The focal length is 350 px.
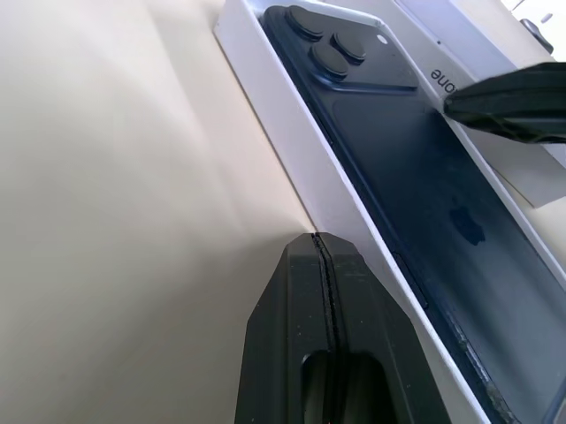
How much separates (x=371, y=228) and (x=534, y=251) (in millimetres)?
90

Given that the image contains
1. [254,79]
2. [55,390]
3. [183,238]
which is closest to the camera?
[55,390]

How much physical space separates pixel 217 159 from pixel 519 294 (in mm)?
107

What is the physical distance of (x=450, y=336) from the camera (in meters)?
0.09

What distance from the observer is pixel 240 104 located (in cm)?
12.2

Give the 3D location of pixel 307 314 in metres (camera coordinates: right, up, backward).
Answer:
(0.004, -0.018, -0.062)

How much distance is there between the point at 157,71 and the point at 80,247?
0.06 meters

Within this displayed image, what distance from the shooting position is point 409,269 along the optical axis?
91 mm

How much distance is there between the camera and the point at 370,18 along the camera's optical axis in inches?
6.42

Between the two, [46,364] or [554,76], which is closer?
[46,364]

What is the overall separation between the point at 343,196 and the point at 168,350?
0.187 feet

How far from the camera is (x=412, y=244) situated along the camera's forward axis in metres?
0.10

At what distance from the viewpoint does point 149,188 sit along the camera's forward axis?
0.09 metres

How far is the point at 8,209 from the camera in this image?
0.239ft

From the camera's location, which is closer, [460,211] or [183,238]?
[183,238]

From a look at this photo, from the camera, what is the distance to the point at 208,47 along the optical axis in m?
0.13

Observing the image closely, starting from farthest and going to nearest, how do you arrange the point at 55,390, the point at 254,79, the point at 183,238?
the point at 254,79
the point at 183,238
the point at 55,390

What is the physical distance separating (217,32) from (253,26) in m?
0.02

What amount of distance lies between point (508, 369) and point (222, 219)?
85 millimetres

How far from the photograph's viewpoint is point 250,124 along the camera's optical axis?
0.12m

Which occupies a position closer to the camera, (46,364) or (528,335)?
(46,364)

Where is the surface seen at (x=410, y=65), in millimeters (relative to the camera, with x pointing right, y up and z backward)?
(60, 70, -163)

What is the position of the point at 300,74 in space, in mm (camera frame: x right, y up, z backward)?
(5, 44, -109)
